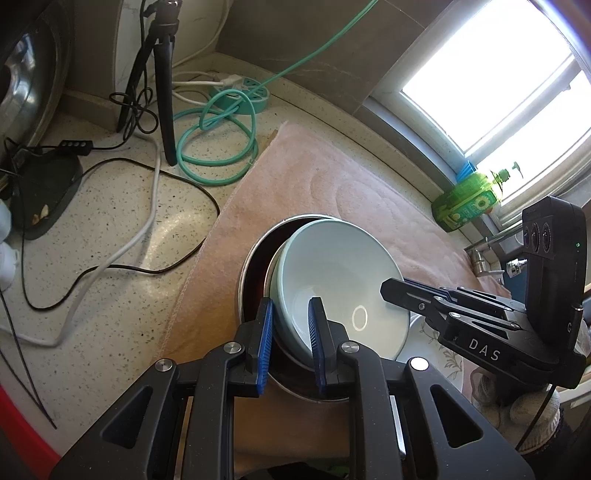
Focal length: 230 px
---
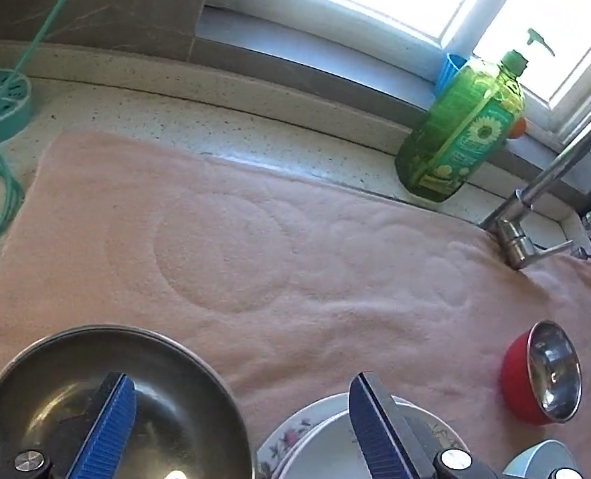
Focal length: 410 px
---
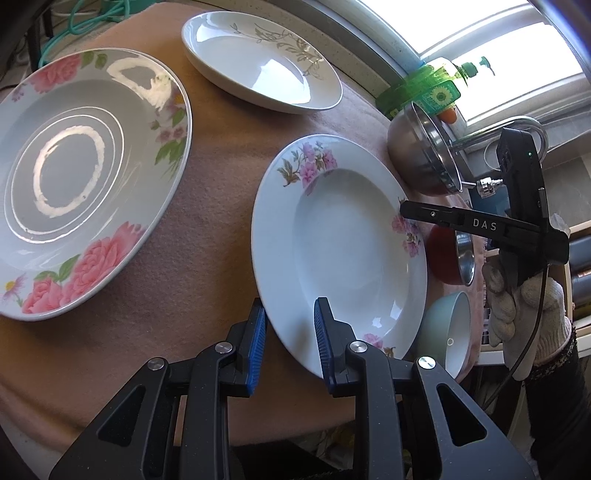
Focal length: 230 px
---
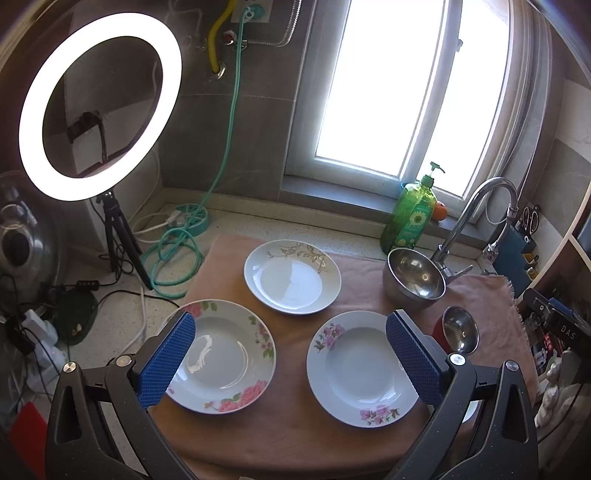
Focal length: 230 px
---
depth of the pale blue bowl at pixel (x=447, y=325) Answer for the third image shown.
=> 177 mm.
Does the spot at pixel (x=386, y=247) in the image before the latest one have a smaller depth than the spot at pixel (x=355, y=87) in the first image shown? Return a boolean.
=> True
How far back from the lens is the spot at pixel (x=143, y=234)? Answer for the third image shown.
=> 81 mm.
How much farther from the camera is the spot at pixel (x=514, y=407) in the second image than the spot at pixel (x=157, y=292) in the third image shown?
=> 244 mm.
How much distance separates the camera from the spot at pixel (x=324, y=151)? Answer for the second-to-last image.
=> 169 mm.
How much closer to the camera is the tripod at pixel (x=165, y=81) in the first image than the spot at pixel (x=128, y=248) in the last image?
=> 168 mm.
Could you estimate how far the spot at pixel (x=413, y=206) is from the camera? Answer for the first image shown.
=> 406 mm.
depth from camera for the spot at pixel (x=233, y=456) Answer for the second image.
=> 189 mm.
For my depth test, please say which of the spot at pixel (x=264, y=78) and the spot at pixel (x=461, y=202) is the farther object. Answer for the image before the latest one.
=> The spot at pixel (x=461, y=202).
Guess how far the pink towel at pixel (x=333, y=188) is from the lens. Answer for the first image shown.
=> 310 mm.
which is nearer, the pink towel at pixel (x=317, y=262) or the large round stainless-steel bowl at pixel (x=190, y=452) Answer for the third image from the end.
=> The large round stainless-steel bowl.
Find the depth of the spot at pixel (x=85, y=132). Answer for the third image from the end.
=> 349 mm.
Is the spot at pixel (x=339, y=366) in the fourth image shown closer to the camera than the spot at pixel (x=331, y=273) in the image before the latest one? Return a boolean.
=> False
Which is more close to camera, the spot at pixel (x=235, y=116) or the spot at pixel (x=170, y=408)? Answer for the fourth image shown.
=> The spot at pixel (x=170, y=408).
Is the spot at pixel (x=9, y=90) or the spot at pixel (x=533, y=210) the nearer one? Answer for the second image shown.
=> The spot at pixel (x=9, y=90).
